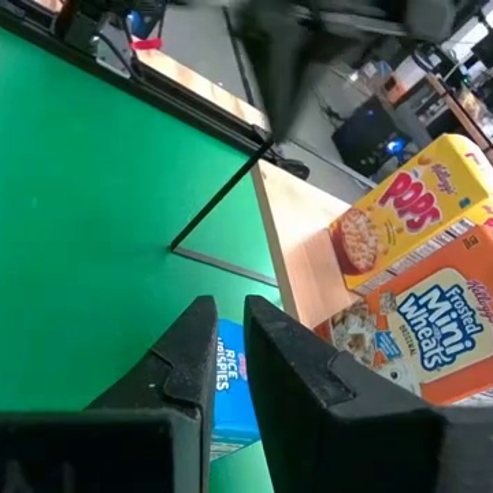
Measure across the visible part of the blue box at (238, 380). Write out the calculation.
Actual size ≈ 7.5 cm
Endpoints: (235, 451), (241, 325)
Size in the image = √((241 − 235)² + (451 − 325)²) = 126 px
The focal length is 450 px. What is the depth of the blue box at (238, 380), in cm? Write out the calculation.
Distance = focal length × actual size ÷ size in the image = 450 × 7.5 ÷ 126 = 26.8 cm
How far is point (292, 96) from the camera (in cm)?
28.6
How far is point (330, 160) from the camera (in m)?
3.349
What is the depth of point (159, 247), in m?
0.481
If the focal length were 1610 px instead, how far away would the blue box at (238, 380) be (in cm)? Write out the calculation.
Distance = focal length × actual size ÷ size in the image = 1610 × 7.5 ÷ 126 = 95.8 cm
